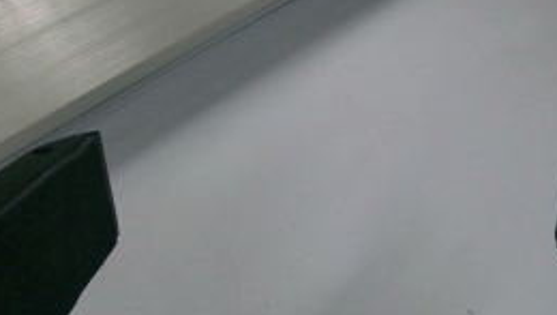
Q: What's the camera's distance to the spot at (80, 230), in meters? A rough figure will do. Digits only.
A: 0.08
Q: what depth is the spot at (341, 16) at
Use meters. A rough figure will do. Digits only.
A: 0.28
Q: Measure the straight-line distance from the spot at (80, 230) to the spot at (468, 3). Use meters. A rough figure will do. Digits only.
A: 0.27
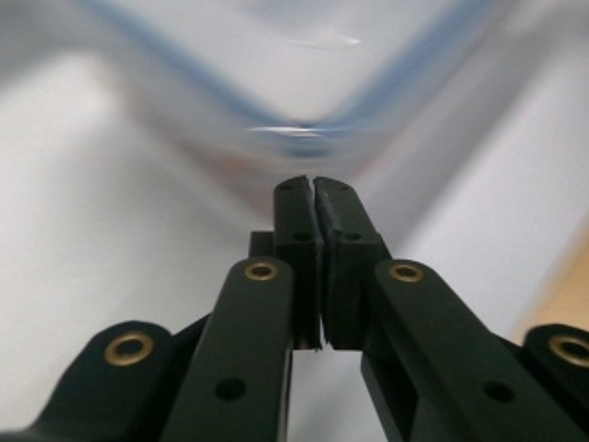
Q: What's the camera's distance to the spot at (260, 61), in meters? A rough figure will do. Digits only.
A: 0.19
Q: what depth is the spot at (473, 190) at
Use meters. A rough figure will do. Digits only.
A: 0.17
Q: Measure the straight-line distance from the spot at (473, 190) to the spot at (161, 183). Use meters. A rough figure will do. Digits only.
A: 0.13
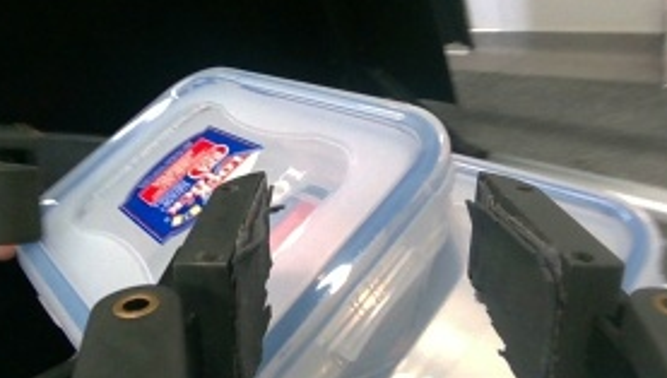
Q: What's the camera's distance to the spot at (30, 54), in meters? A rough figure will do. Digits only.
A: 0.99
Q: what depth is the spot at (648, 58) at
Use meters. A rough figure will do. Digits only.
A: 1.52
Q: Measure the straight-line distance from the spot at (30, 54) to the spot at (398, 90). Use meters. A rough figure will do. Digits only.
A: 0.79
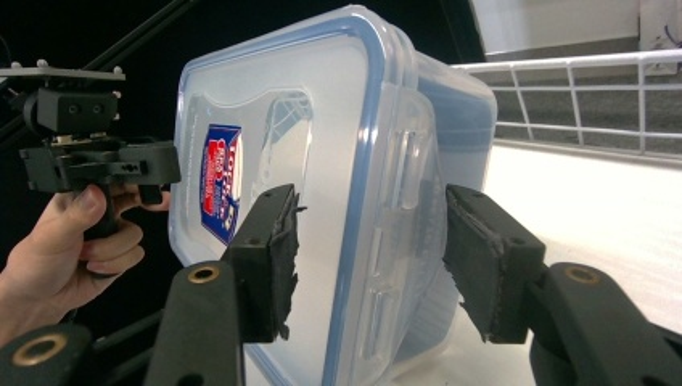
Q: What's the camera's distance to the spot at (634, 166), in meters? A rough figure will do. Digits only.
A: 0.36
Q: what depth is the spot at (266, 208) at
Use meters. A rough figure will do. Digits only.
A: 0.08
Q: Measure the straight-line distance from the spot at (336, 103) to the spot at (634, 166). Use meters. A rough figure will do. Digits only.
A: 0.40
